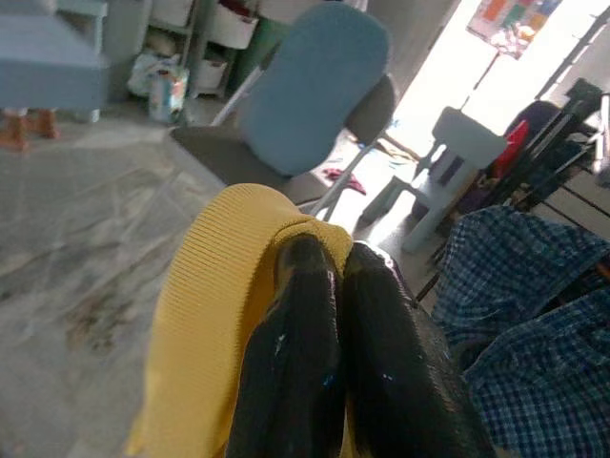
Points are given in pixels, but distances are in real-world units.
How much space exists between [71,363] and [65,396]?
6.9 cm

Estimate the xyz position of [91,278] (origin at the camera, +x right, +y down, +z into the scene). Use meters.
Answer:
(-0.556, 0.122, 0.981)

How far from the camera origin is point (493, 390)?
56.7 cm

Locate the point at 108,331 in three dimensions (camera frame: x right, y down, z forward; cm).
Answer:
(-47.2, 23.7, 90.3)

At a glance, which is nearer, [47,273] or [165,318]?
[165,318]

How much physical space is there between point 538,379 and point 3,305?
1.039 m

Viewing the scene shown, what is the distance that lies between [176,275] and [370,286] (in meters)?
0.056

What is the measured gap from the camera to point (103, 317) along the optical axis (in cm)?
92.3

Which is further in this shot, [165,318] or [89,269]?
[89,269]

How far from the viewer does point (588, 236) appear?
526mm

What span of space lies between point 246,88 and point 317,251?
1045 mm

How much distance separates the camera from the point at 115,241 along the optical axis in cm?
109.9

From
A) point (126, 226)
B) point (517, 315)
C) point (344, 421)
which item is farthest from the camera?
point (126, 226)

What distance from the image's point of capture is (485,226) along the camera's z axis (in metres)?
0.651

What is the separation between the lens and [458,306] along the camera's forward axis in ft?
2.100

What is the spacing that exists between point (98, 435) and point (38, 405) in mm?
132

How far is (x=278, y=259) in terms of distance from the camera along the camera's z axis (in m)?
0.089

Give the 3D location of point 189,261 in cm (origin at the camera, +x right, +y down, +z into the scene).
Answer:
(-3.2, 0.8, 10.2)

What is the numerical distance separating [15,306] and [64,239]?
22.3 cm

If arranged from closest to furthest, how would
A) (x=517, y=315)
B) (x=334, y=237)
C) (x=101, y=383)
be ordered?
(x=334, y=237), (x=517, y=315), (x=101, y=383)

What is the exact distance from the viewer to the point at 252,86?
40.31 inches

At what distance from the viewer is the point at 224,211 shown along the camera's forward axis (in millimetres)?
107

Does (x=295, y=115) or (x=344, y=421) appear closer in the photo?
(x=344, y=421)
